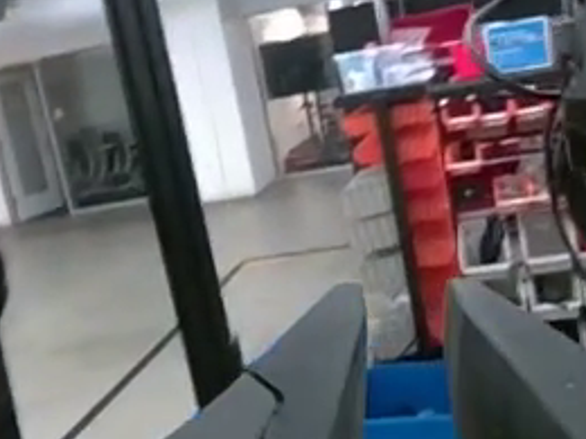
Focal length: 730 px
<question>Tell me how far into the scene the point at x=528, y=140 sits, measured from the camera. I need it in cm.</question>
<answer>223.2</answer>
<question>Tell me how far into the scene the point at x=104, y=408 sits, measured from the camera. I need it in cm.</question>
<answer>348.8</answer>
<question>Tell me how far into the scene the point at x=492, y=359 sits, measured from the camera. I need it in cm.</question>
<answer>8.2</answer>
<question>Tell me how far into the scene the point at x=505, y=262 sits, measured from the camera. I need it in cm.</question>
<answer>225.0</answer>
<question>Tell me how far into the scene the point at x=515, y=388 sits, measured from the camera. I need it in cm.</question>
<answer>7.6</answer>
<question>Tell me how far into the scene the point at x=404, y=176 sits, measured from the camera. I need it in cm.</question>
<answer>274.1</answer>
